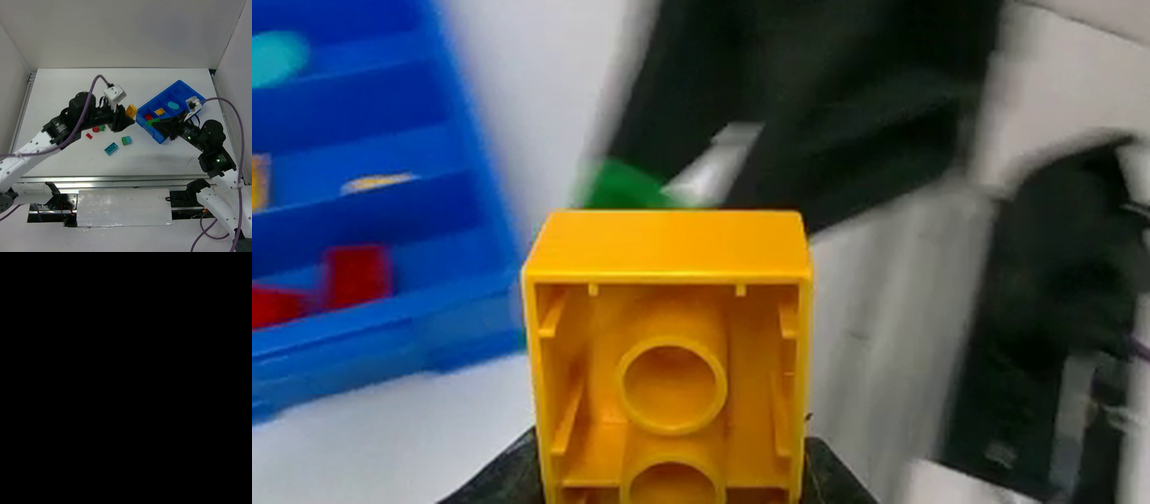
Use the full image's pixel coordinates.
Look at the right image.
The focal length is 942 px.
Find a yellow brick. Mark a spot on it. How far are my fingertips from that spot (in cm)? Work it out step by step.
Where the fingertips would meet: pixel (679, 450), depth ≈ 14.9 cm
Yellow brick: pixel (665, 445), depth ≈ 11.7 cm
Forward = object depth − fingertip depth = 11.7 − 14.9 = -3.2 cm
Right of the fingertips ≈ 0.0 cm
Down from the fingertips ≈ -0.4 cm
Straight-line distance = √(forward² + right² + down²) = √((-3.2)² + 0.0² + (-0.4)²) = 3.2 cm
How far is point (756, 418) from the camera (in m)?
0.120
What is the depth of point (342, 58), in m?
0.594
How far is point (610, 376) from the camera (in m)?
0.117
